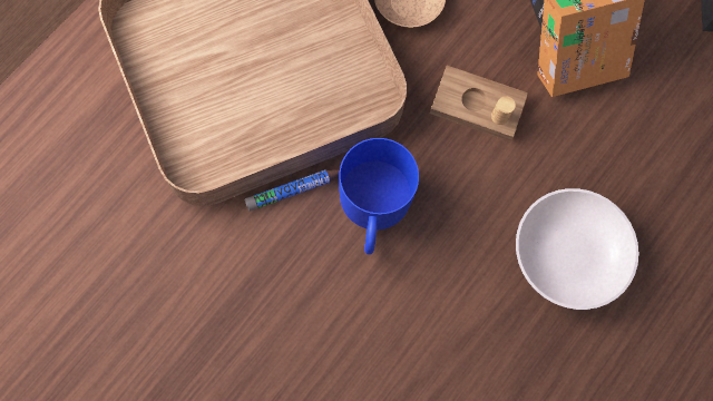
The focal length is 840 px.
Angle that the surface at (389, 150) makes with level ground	89 degrees
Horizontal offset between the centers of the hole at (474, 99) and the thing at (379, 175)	6.2 inches
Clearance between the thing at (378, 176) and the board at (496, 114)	3.0 inches
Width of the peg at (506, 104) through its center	0.8 inches
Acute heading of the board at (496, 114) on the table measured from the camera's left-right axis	20 degrees
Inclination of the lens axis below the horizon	74 degrees
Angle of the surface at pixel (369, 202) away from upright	90 degrees
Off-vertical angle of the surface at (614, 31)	26 degrees
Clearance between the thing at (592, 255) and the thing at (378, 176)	4.6 inches
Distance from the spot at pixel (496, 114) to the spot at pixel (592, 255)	7.4 inches
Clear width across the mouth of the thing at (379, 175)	3.1 inches
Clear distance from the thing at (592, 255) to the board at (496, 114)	3.1 inches
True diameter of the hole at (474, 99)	1.1 inches
